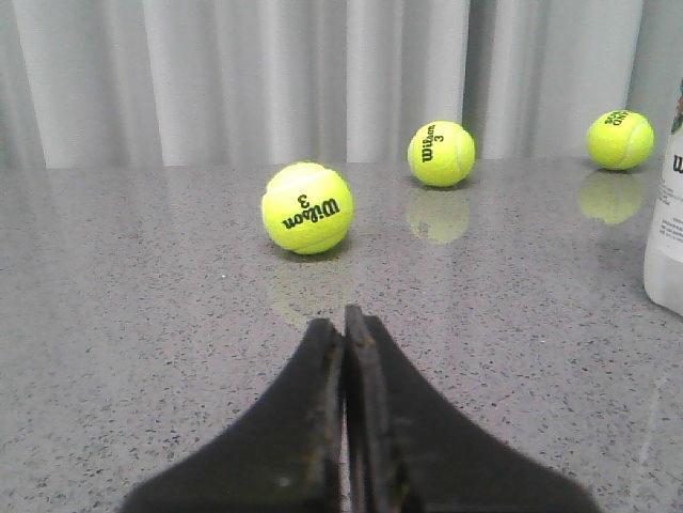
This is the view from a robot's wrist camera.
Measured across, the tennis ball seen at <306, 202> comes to 7 cm.
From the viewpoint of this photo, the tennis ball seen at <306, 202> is 37 cm away.
